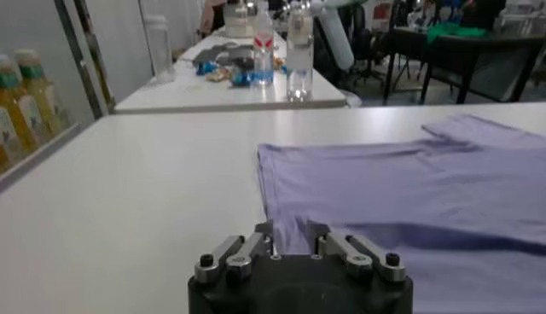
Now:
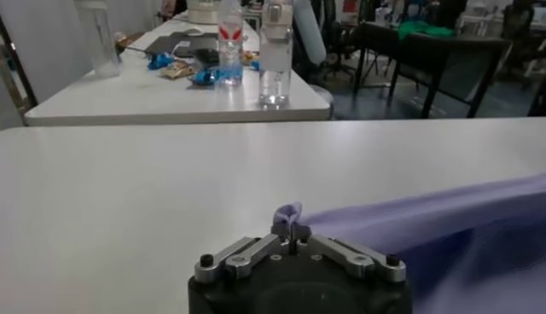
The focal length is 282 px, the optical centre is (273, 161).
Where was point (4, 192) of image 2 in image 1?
[114, 151]
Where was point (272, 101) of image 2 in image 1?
[297, 95]
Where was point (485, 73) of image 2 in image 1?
[521, 72]
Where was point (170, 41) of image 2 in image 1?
[212, 52]
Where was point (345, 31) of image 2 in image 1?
[375, 38]
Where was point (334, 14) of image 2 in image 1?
[364, 22]
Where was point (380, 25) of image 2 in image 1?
[408, 29]
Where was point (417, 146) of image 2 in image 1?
[415, 124]
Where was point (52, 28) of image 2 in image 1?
[113, 48]
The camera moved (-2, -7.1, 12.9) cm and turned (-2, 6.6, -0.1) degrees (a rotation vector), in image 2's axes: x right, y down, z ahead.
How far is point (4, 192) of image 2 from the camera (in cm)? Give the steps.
In image 1: (114, 151)
Lens distortion: small
Corrected for the turn = (114, 151) rotated by (2, -6.6, 0.1) degrees = (68, 140)
Disparity in x = 68 - 4 = 64 px
Pixels from centre = 68 - 273 = -205 px
Depth = (focal length * move right - pixels from centre * move ahead) / disparity = (282 * (-2) - (-205) * 12.9) / 64 = (-564 - (-2644.5)) / 64 = 2080.5 / 64 = 32.5 cm
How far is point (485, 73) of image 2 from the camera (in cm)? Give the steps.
In image 1: (521, 72)
Lens distortion: small
Corrected for the turn = (521, 72) rotated by (2, -6.6, 0.1) degrees = (471, 70)
Disparity in x = 471 - 485 = -14 px
Pixels from centre = 471 - 273 = 198 px
Depth = (focal length * move right - pixels from centre * move ahead) / disparity = (282 * (-2) - 198 * 12.9) / (-14) = (-564 - 2554.2) / (-14) = -3118.2 / (-14) = 222.7 cm
